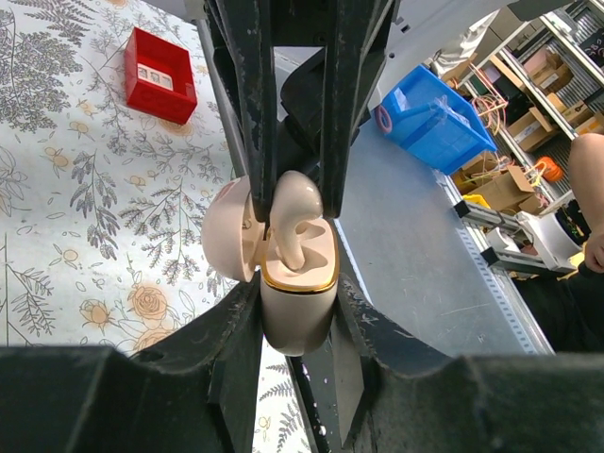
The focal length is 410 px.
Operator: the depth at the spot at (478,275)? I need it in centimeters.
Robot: 70.1 centimeters.
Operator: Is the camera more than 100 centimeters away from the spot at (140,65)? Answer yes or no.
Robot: No.
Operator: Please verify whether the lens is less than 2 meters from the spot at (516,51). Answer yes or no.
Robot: No.
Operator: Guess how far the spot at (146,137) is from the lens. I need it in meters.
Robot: 0.405 meters.
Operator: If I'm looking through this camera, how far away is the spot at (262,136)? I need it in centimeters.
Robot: 10.5 centimeters.
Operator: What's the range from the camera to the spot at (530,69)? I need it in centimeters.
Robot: 381.7 centimeters.
